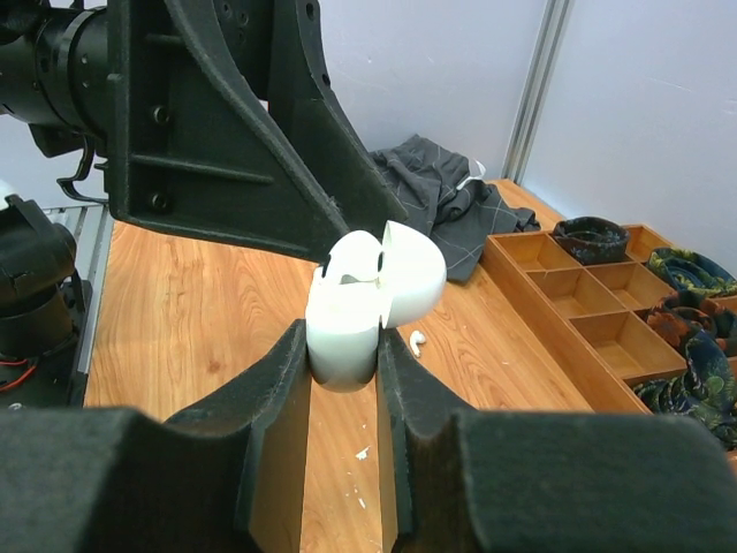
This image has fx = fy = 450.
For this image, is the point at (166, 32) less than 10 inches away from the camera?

yes

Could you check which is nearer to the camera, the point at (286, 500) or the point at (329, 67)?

the point at (286, 500)

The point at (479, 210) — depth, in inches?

26.3 inches

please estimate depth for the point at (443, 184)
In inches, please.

26.6 inches

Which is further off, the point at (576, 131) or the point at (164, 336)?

the point at (576, 131)

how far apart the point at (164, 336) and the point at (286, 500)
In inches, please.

17.0 inches

